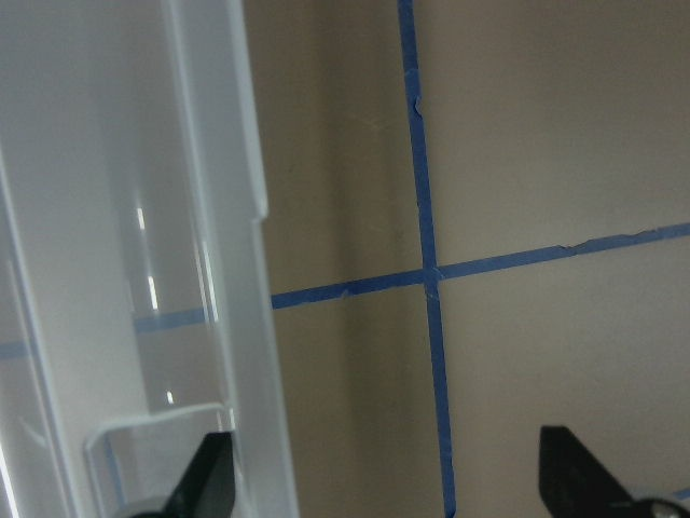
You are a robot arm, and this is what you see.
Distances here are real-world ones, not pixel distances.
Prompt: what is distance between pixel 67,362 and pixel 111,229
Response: About 8.6 centimetres

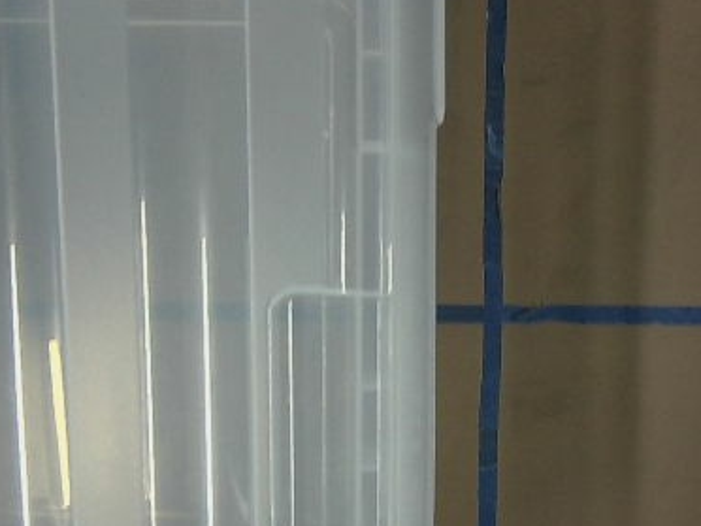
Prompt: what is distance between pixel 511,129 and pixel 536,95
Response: About 2.1 centimetres

